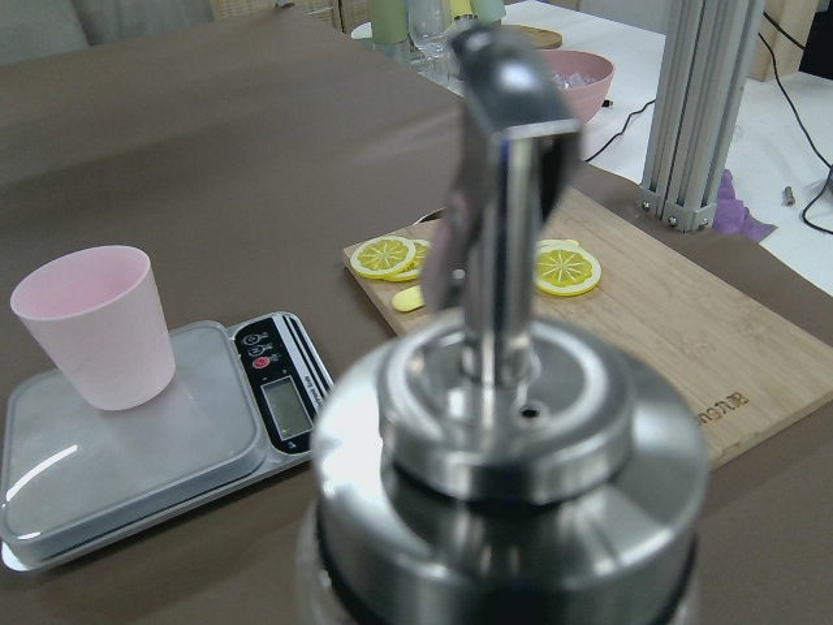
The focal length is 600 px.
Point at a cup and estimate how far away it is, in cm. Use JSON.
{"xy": [111, 332], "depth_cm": 33.6}
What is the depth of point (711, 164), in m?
0.506
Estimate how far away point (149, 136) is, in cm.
84.6
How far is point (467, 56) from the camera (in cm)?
11.3
